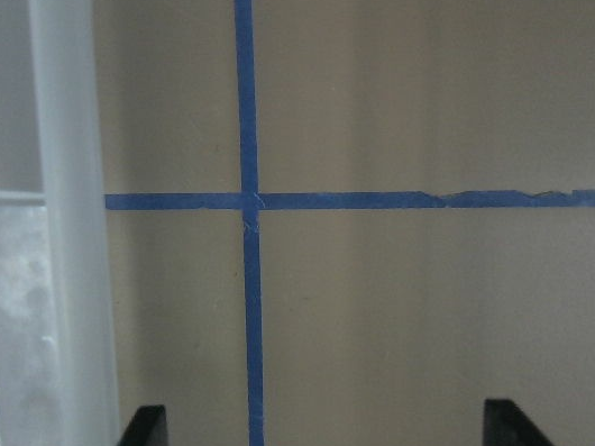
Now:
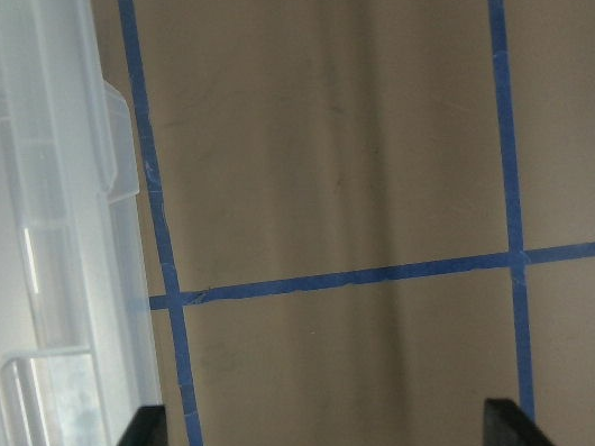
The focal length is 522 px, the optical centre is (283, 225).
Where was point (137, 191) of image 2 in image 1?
out of view
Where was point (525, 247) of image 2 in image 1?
[261, 190]
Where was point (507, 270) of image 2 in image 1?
[239, 213]
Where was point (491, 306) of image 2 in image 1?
[218, 252]
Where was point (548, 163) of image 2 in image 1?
[290, 94]
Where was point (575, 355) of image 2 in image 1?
[310, 318]
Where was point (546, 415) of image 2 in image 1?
[275, 381]
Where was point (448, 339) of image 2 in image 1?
[170, 284]
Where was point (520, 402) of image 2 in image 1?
[247, 364]
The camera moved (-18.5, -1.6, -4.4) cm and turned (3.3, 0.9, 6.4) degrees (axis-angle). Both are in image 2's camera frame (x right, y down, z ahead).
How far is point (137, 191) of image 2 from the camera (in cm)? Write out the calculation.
Match in image 1: out of view, so can't triangulate
Depth ≈ 35.5 cm
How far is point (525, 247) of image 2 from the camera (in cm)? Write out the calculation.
Match in image 1: (261, 190)
Lens distortion: small
Corrected for the turn = (261, 190) rotated by (-3.3, -0.9, -6.4) degrees = (251, 223)
Shift in x = 251 - 525 = -274 px
Pixels from centre = 251 - 283 = -32 px
Depth = (focal length × move right - pixels from centre × move ahead) / shift = (522 × (-18.5) - (-32) × (-4.4)) / (-274) = (-9657 - 140.8) / (-274) = -9797.8 / (-274) = 35.8 cm
